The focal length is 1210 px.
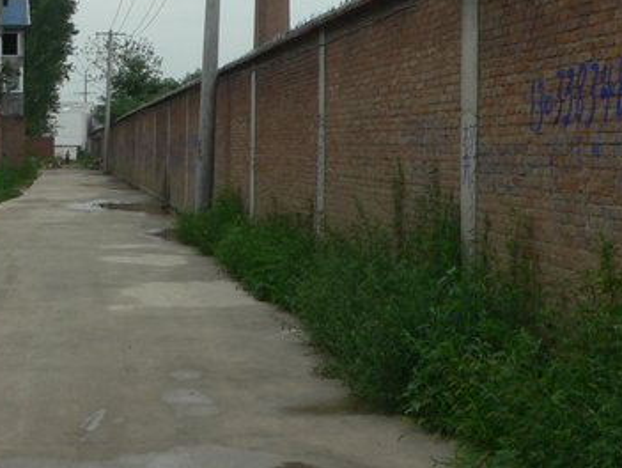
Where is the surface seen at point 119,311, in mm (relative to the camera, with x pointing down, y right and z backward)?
(724, -1813, -11579)

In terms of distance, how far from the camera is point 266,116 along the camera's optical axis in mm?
17696

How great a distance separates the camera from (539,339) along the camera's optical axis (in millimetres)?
7180

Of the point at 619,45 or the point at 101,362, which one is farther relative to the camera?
the point at 101,362

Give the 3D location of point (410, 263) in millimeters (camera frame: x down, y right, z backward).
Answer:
(222, 764, -9303)

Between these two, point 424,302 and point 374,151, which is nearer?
point 424,302

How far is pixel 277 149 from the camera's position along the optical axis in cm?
1679

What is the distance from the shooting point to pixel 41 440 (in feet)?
21.7

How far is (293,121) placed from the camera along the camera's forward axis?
15752 millimetres

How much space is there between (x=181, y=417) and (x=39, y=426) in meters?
0.81

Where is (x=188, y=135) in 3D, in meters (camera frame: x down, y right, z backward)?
(-2.24, -2.77, -27.39)

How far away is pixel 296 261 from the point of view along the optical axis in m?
12.7

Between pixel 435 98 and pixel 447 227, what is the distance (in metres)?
1.23

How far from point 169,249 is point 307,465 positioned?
41.1 ft

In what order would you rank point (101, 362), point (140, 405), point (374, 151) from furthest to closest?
point (374, 151) → point (101, 362) → point (140, 405)

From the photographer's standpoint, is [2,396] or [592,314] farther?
[2,396]

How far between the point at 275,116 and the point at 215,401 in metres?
9.70

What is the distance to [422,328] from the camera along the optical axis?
24.6ft

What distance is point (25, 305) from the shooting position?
1181cm

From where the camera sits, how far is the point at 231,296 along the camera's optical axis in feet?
41.8

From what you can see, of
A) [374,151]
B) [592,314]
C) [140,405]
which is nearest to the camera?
[592,314]

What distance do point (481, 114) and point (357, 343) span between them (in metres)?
1.94

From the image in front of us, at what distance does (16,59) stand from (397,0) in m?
58.3
